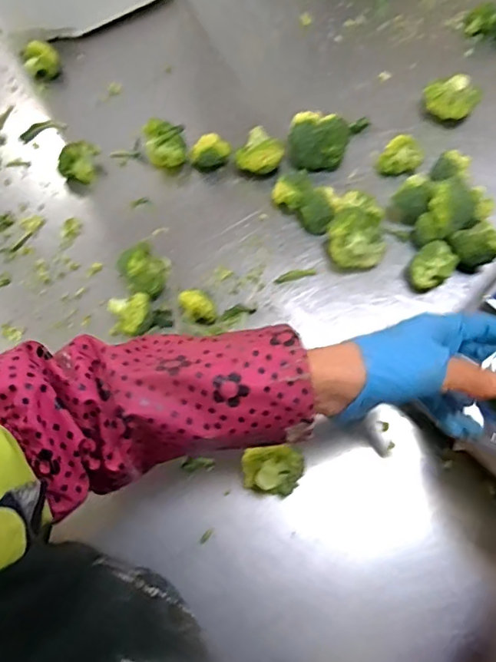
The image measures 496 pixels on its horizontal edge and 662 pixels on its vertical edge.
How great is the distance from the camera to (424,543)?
469 millimetres

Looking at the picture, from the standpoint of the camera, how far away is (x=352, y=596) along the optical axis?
1.522 ft

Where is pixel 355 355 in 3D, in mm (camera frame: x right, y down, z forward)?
(70, 16, 316)

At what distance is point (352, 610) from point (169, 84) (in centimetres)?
67.3

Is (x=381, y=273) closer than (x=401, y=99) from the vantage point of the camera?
Yes

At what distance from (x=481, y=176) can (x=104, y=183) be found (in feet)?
1.546

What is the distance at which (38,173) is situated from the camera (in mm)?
630

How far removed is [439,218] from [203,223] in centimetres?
27.1

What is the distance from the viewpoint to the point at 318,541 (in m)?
0.478

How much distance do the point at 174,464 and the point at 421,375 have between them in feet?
0.955

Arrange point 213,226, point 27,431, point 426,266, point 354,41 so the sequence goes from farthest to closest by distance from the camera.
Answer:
point 354,41 > point 213,226 > point 426,266 > point 27,431

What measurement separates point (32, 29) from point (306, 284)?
515mm

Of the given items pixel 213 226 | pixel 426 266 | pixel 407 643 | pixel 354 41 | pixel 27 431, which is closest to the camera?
pixel 27 431

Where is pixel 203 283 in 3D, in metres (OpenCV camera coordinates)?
(-0.052, -0.056, 0.561)

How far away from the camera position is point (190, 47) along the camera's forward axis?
682 millimetres

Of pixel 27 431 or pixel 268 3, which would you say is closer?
pixel 27 431

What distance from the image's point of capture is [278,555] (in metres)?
0.477

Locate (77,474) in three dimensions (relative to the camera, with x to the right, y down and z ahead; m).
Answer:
(-0.113, 0.095, 0.321)

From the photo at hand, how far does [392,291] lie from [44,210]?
0.437 metres

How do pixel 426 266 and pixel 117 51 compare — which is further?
pixel 117 51

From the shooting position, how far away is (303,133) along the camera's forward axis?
58.0 centimetres

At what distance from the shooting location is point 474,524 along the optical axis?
48.3 centimetres

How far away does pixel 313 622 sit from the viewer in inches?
18.07
